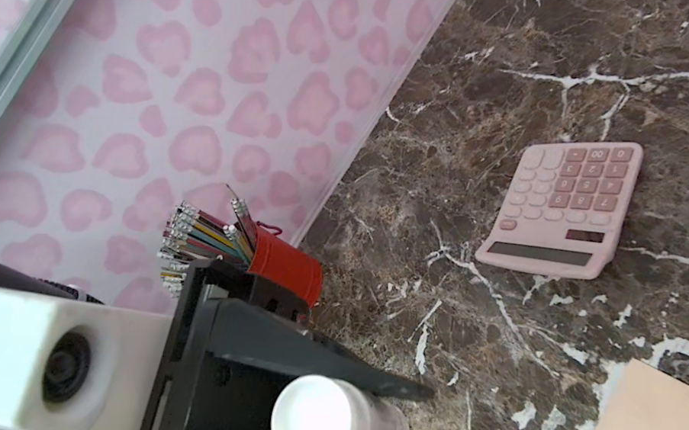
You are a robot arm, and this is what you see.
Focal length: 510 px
Checking the pink calculator located at (563, 206) against the white glue stick located at (328, 421), the one with less depth is the white glue stick.
The depth at the spot at pixel (574, 196) is 18.5 inches.
The white glue stick located at (328, 421) and the pink calculator located at (563, 206) sit about 15.4 inches from each other.
In this image, the depth of the spot at pixel (271, 140) is roughly 30.5 inches.
Measured from the camera, the spot at pixel (415, 363) is 21.1 inches away.
The distance from the camera to the spot at pixel (112, 245) is 28.2 inches.
The range from the camera to the spot at pixel (505, 45) is 25.5 inches.
